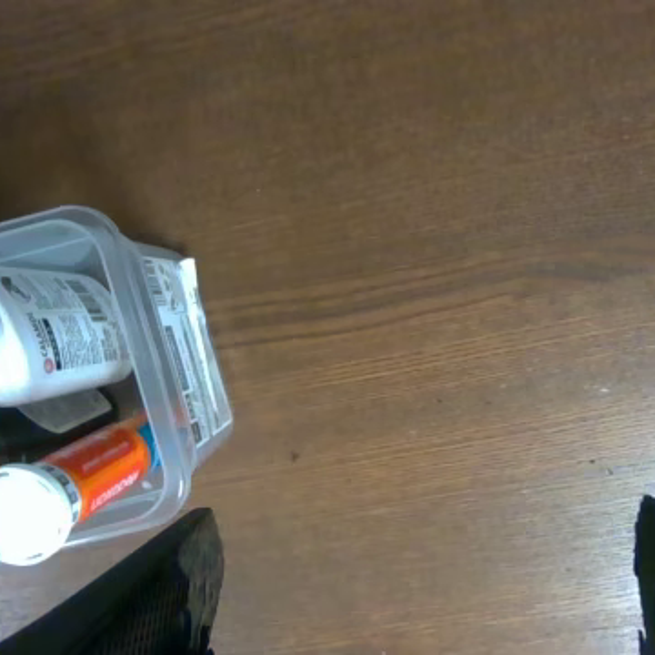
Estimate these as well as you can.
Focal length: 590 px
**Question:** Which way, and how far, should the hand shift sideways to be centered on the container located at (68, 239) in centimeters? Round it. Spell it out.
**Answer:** left by fourteen centimetres

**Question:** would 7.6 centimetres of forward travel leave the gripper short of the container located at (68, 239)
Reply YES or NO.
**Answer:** YES

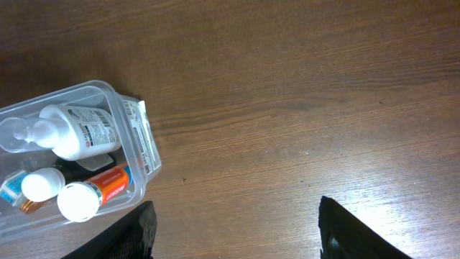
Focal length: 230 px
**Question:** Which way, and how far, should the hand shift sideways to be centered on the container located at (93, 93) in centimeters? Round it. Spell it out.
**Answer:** left by fourteen centimetres

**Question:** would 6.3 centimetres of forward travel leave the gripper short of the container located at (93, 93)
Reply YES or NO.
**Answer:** YES

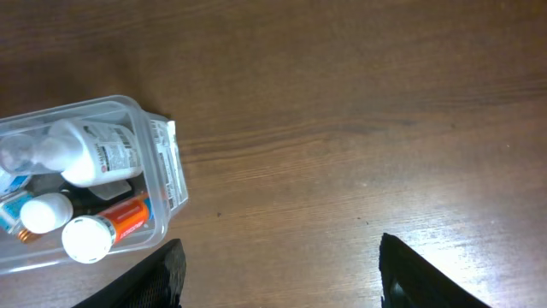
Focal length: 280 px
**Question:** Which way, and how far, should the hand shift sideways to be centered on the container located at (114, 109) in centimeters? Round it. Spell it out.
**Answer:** left by fourteen centimetres

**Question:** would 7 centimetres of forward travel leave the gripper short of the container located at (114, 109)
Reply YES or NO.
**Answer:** YES

